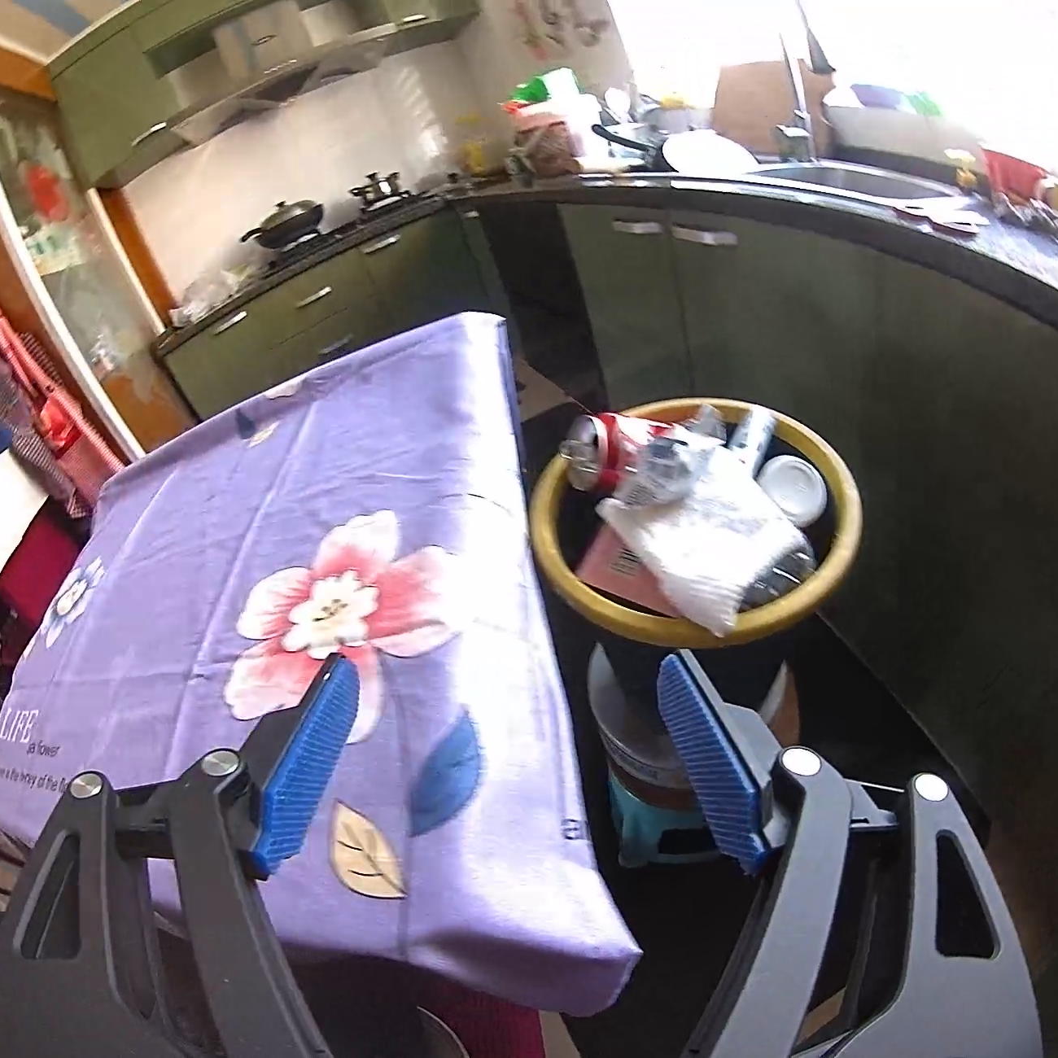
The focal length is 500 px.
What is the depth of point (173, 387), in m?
1.624
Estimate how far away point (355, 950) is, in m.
0.140
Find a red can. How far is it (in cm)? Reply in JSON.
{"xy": [599, 446], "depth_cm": 33.9}
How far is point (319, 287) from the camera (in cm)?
163.5
